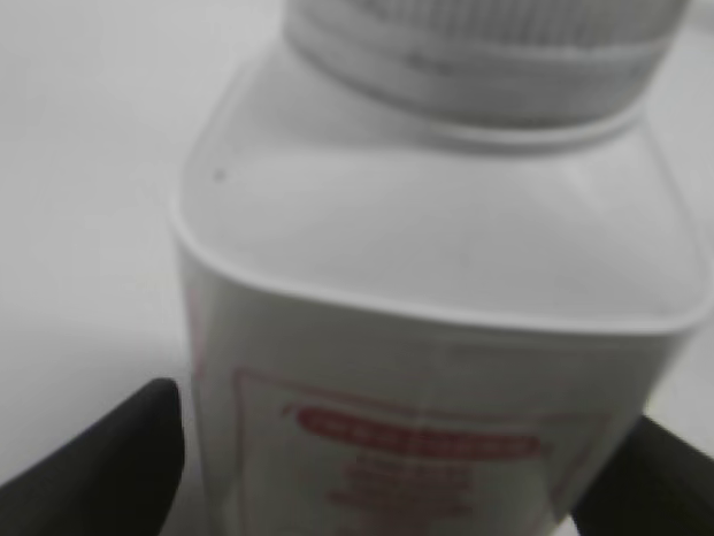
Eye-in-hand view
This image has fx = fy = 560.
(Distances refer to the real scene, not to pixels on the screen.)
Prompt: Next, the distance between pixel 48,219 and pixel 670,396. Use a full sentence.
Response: The real-world distance between pixel 48,219 and pixel 670,396 is approximately 188 mm.

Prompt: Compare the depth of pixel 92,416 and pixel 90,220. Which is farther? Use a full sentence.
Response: As for pixel 92,416 and pixel 90,220, the farther away is pixel 90,220.

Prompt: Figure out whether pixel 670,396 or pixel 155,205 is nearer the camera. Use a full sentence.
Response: Of pixel 155,205 and pixel 670,396, nearest the camera position is pixel 670,396.

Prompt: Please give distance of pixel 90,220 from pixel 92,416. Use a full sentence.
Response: Between pixel 90,220 and pixel 92,416, the distance is 70 mm.

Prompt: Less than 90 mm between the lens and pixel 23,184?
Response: no

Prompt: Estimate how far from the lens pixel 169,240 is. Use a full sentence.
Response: In this image, the depth of pixel 169,240 is roughly 175 mm.

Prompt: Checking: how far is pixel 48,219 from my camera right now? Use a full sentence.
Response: From the look of it, pixel 48,219 is 173 mm from the camera.

